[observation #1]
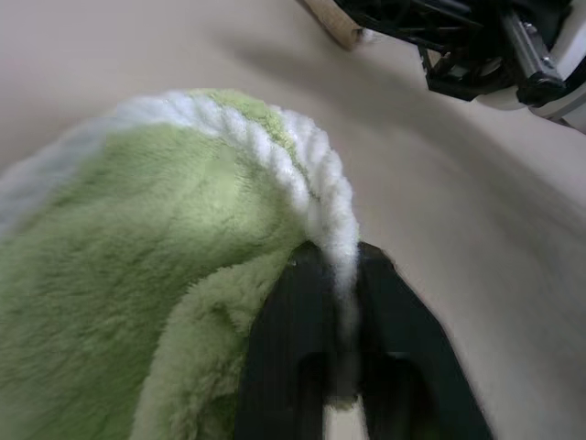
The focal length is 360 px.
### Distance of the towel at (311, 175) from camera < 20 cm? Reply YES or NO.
YES.

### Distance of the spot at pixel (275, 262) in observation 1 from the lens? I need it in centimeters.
Roughly 8.8 cm from the viewpoint.

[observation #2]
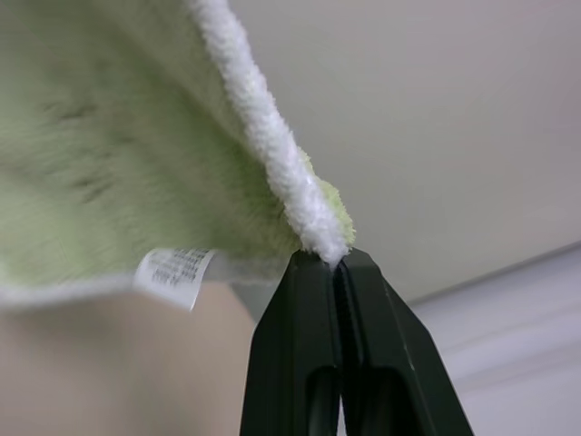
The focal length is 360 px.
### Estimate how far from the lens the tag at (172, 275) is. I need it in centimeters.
It's roughly 11.0 cm from the lens.

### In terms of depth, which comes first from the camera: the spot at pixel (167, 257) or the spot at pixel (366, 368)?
Looks like the spot at pixel (366, 368).

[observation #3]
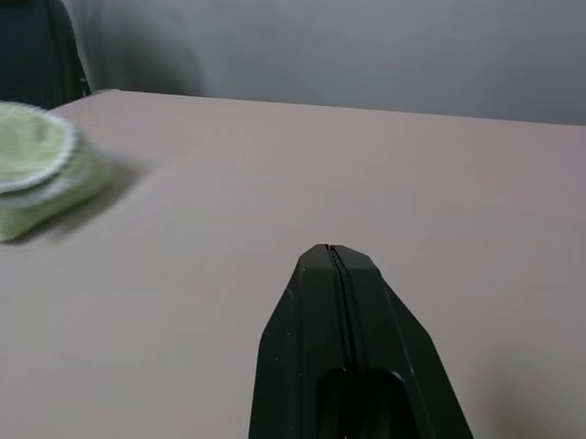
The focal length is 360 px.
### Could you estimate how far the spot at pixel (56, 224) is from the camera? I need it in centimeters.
30.1 cm, roughly.

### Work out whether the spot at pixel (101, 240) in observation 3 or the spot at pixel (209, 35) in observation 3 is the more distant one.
That's the spot at pixel (209, 35) in observation 3.

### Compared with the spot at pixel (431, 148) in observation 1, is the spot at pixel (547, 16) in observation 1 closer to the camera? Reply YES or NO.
YES.

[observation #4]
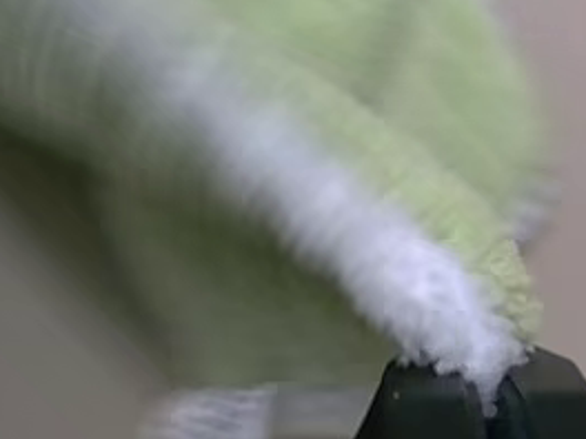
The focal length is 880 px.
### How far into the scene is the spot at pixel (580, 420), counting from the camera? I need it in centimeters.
Close to 7.1 cm.

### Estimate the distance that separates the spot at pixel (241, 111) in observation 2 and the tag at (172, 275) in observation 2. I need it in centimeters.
Estimated: 6.0 cm.

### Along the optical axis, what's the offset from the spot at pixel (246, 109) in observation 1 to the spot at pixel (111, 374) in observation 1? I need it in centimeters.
Depth difference is -2.9 cm.

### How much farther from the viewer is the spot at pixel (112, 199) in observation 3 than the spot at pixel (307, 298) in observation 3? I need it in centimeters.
About 25.9 cm further away.

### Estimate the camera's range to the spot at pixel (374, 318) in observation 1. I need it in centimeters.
Looks like 6.5 cm.

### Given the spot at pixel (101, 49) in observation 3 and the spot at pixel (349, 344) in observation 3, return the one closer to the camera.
It's the spot at pixel (349, 344) in observation 3.

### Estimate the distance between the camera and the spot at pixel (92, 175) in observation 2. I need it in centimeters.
12.8 cm or so.

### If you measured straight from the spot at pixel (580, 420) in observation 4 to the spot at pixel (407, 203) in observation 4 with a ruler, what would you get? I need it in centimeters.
Close to 2.9 cm.

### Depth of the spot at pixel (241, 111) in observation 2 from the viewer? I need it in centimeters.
7.3 cm, roughly.

